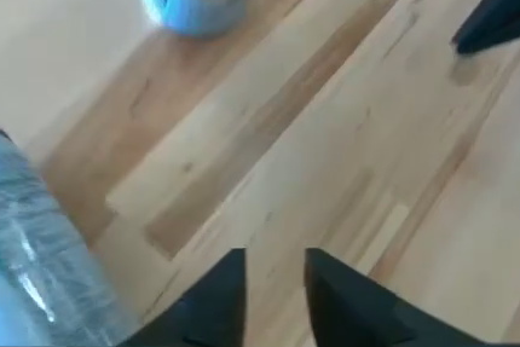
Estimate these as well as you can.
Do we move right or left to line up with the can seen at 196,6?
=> left
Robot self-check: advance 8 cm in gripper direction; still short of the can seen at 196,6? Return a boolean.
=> True
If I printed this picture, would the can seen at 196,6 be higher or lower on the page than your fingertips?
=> Higher
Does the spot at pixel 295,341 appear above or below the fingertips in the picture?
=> Below
